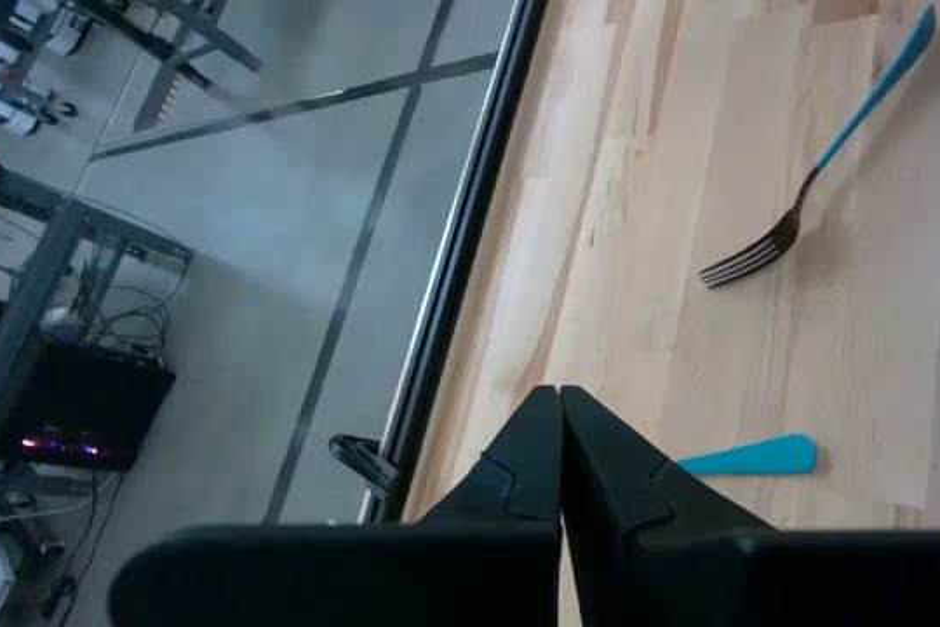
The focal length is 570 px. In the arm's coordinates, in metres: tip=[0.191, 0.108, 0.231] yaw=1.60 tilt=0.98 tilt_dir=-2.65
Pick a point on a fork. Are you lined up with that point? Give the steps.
Fork: at (772, 246)
Where the gripper would land if it went straight down: (800, 539)
Error right in the image ≈ 0.023 m (measured in the arm's xy plane; from this camera angle, the point appears left of the landing spot)
Error up in the image ≈ 0.160 m
Image right, in the arm's axes = (cos(yaw), sin(yaw)) = (cos(1.60), sin(1.60)) = (-0.029, 1.000)
Image up, in the arm's axes = (-sin(yaw), cos(yaw)) = (-1.000, -0.029)
Move = error right * image right + error up * image up = 0.023 * (-0.029, 1.000) + 0.160 * (-1.000, -0.029) = (-0.161, 0.018) m
New position = tip + move = (0.191, 0.108) + (-0.161, 0.018) = (0.030, 0.126) m
Distance to move = sqrt((-0.161)^2 + 0.018^2) = 0.162 m
Lined up (within 0.02 m)? 0.162 >= 0.02, so no
